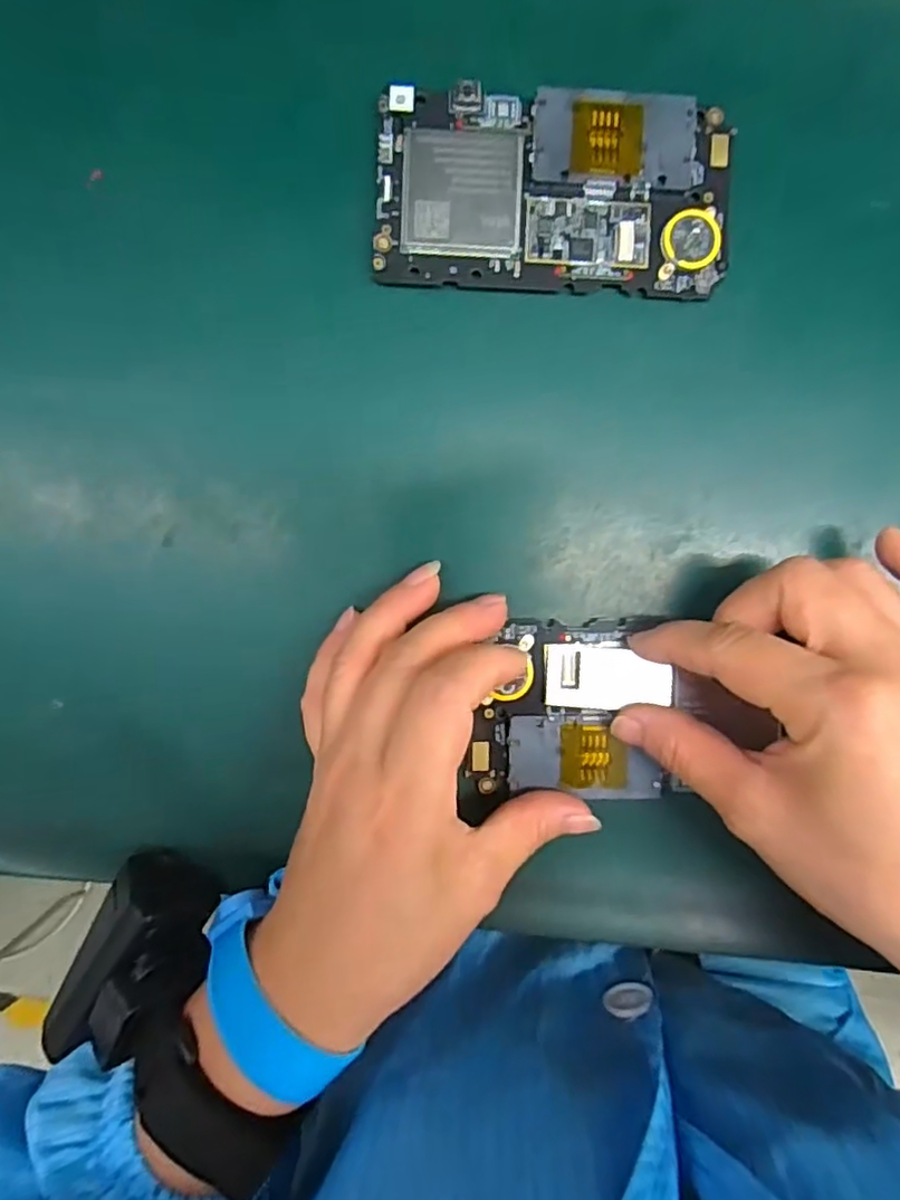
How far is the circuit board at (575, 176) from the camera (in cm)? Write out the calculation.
Edge pixels: (375, 180), (729, 199)
True size ≈ 12.5 cm
Apparent size = √((729 - 375)² + (199 - 180)²) = 355 px
Focal length ≈ 670 px
Distance = focal length · true size / apparent size = 670 · 12.5 / 355 = 23.6 cm
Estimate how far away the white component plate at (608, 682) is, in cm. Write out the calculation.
Edge pixels: (544, 676), (672, 681)
True size ≈ 4.7 cm
Apparent size = √((672 - 544)² + (681 - 676)²) = 128 px
Distance = focal length · true size / apparent size = 670 · 4.7 / 128 = 24.6 cm
